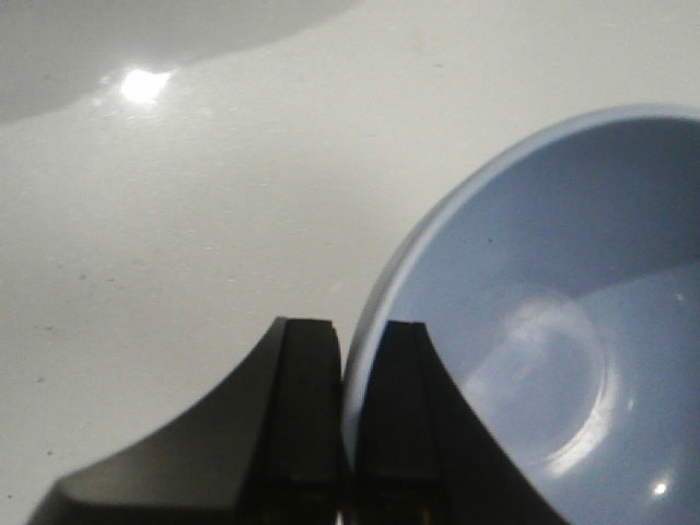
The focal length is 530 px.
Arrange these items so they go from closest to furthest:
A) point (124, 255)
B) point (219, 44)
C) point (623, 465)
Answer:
1. point (623, 465)
2. point (124, 255)
3. point (219, 44)

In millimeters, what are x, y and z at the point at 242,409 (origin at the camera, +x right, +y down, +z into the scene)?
(-16, 25, 80)

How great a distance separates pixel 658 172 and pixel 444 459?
0.101m

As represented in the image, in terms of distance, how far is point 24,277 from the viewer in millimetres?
253

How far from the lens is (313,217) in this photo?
0.269 m

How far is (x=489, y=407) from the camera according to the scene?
0.519 feet

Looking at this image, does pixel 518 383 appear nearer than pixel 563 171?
No

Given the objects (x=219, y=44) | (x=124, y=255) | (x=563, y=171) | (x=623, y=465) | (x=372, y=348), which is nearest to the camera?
(x=372, y=348)

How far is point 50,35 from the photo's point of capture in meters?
0.271

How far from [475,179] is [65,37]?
0.782 ft

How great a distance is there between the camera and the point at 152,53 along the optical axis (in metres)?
0.275

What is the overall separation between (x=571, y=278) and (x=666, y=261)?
0.026 m

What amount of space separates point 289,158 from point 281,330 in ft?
0.577

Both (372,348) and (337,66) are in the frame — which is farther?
(337,66)

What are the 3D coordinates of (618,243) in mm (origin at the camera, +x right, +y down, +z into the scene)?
(75, 1, 152)

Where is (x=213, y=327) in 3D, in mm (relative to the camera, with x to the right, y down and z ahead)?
(-66, 43, 257)

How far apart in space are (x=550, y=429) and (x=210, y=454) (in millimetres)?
123

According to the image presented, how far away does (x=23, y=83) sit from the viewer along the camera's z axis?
26.6cm

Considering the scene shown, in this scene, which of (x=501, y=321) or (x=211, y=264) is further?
(x=211, y=264)

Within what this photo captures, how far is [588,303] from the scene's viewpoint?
0.525 feet

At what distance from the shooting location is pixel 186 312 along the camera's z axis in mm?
257

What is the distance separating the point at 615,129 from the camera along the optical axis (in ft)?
0.414

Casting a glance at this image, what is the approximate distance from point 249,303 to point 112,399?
0.075 m
